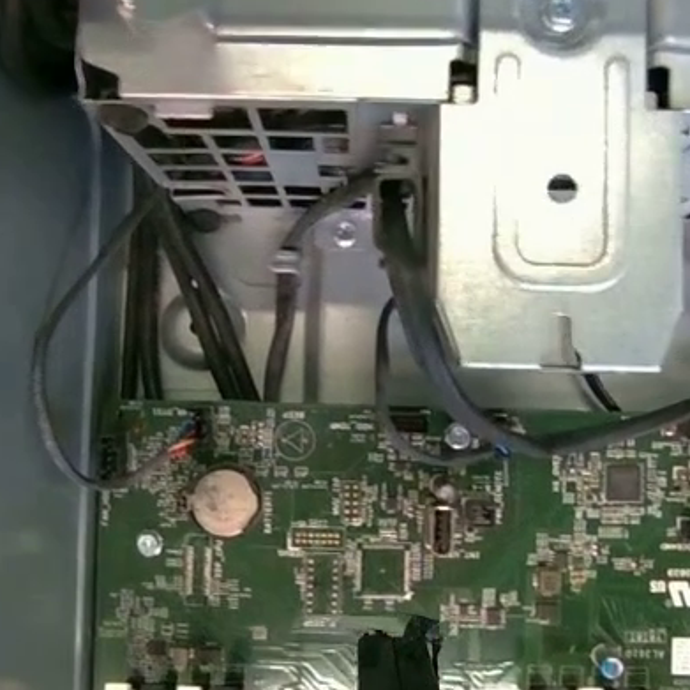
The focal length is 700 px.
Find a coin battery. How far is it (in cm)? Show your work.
Pixel: (226, 500)
Endpoints: (199, 526), (252, 473)
Span in the image = sqrt((252 - 199)**2 + (526 - 473)**2) = 75 px
Real span ~ 2.2 cm
Depth = focal length * real span / span in the image = 700 * 2.2 / 75 = 20.5 cm
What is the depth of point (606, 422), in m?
0.212
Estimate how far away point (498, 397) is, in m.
0.230
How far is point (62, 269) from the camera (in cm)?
19.3
